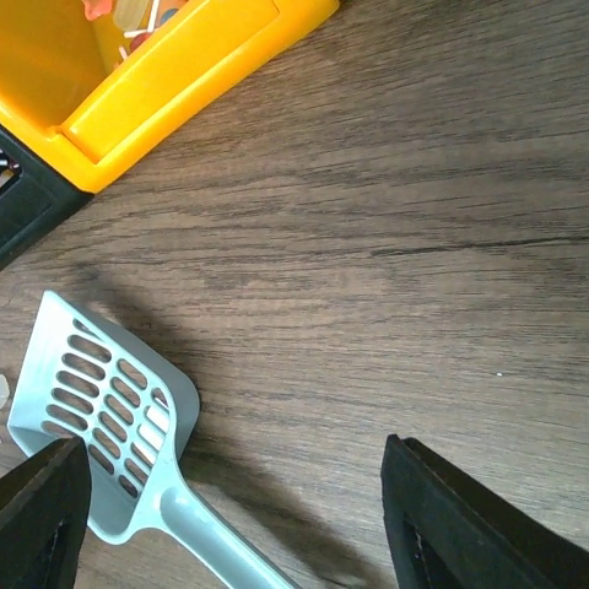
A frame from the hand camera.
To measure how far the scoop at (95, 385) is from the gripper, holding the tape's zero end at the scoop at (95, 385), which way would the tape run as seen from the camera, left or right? right
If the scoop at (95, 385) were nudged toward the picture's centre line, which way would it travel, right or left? right
